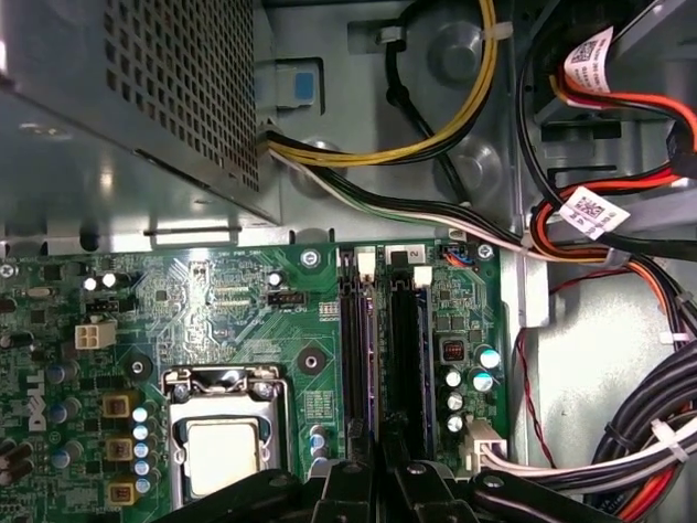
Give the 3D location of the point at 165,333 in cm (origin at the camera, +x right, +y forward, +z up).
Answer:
(-7.8, 18.6, -3.1)

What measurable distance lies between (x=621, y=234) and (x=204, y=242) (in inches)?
6.09

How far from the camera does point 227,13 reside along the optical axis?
0.128m

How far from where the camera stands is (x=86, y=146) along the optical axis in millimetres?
65

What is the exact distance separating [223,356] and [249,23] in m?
0.129

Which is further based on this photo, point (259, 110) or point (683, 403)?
point (259, 110)

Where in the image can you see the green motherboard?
(215, 296)

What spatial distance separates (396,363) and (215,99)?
0.111 meters

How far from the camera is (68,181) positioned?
8.8 centimetres

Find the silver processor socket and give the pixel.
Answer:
(223,455)

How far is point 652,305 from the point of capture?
0.640ft

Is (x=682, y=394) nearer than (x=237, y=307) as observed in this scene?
Yes

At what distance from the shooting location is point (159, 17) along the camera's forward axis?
0.081 metres

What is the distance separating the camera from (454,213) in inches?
7.01

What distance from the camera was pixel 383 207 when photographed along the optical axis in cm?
18.0

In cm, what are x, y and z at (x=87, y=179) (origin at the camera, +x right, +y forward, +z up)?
(-5.3, 8.7, 1.7)

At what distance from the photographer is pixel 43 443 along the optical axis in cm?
18.7

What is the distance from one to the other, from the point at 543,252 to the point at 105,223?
16.2 cm

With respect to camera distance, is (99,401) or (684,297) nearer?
(684,297)
